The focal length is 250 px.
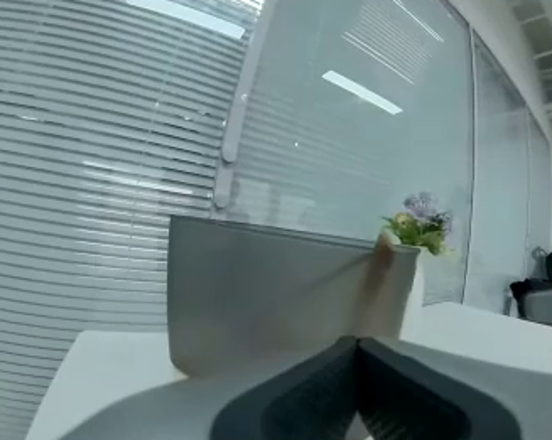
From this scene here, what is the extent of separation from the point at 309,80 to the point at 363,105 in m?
0.192

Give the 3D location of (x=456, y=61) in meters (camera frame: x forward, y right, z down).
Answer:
(0.931, 0.850, -0.824)

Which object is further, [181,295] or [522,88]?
[522,88]

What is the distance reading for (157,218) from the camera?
1.714ft

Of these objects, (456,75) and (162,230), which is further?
(456,75)

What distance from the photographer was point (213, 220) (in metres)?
0.528

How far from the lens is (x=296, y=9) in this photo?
60.9 centimetres

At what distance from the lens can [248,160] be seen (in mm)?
588

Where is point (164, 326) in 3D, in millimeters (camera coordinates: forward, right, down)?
(520, -238, 216)

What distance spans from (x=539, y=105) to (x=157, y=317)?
3569 mm

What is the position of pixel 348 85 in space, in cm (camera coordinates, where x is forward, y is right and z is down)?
(68.4, 19.7, -40.6)

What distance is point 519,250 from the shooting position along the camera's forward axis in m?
1.296

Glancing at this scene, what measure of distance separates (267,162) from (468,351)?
643 mm

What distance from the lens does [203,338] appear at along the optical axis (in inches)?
13.60

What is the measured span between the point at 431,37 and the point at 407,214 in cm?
94.1

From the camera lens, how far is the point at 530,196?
56.28 inches

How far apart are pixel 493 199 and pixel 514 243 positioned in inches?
20.67

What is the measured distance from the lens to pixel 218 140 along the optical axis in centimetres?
56.3

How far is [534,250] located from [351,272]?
2.523 meters

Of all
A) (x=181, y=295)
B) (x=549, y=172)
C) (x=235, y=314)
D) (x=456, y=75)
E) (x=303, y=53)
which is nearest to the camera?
(x=235, y=314)

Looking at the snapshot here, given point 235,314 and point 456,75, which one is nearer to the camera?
point 235,314

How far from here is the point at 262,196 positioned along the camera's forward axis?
0.602 m

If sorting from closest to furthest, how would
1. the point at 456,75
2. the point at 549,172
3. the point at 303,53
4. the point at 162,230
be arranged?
the point at 162,230
the point at 303,53
the point at 456,75
the point at 549,172
